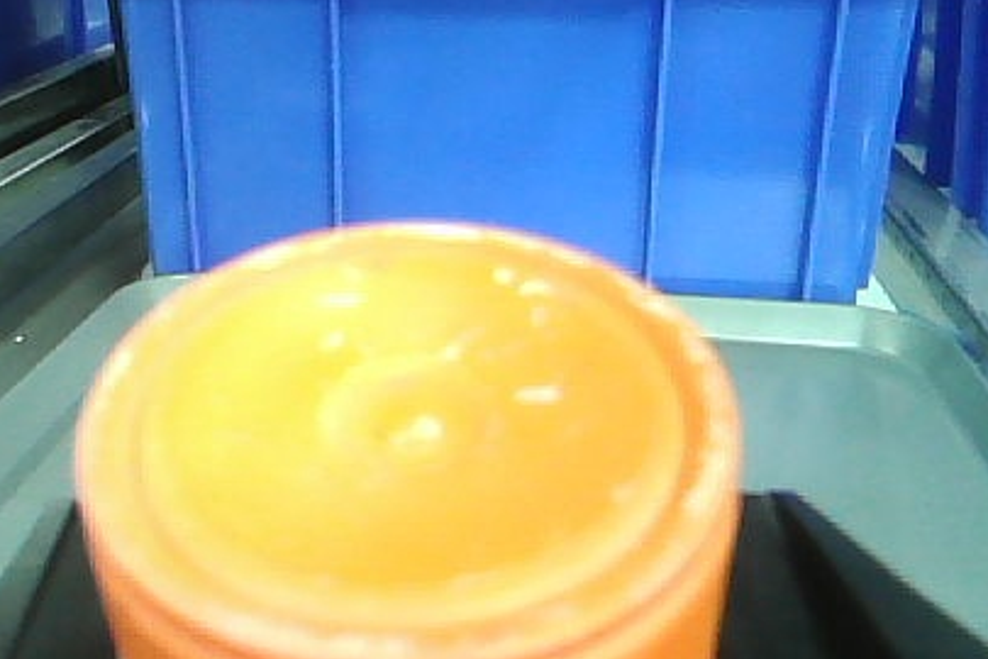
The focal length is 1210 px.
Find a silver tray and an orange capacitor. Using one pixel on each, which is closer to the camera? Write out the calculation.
Silver tray: at (945, 462), depth ≈ 42.6 cm
Orange capacitor: at (408, 435), depth ≈ 8.3 cm
Compare the depths: 8.3 < 42.6
Closer: orange capacitor
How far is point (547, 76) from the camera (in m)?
0.514
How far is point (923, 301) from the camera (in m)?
0.535
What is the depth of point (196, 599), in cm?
7.3
